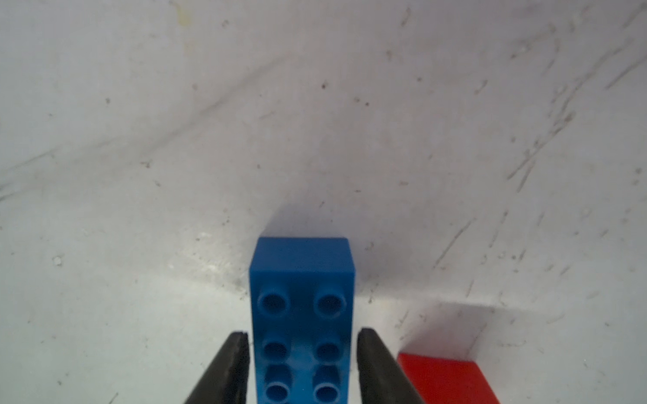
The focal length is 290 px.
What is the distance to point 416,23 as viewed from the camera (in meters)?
0.08

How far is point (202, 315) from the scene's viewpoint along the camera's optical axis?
0.11 m

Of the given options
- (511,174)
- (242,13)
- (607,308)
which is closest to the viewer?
(242,13)

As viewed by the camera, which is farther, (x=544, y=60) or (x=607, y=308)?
(x=607, y=308)

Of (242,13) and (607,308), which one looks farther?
(607,308)

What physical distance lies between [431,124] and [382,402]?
0.07 m

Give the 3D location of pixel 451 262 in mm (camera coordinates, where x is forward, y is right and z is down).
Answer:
(111, 45, 20)

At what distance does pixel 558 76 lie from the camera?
9.0 centimetres

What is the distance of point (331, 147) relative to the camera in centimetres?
9.4

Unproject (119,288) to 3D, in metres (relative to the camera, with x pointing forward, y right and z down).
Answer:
(0.108, -0.078, 0.031)

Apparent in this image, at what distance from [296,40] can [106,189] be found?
0.256 feet

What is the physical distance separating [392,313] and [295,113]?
79mm

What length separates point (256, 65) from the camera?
0.08 meters

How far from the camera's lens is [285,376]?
9.5 cm

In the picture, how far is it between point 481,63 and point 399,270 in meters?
0.07

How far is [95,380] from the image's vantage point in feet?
0.41

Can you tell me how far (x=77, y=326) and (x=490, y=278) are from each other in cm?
16.1

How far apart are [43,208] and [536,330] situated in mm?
187

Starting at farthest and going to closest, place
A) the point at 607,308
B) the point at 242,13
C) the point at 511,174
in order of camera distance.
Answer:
the point at 607,308 → the point at 511,174 → the point at 242,13

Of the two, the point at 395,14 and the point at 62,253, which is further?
the point at 62,253

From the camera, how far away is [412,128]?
0.09 meters

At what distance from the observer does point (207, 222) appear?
0.330 feet

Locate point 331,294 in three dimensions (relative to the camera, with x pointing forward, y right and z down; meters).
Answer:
(0.085, 0.002, 0.024)
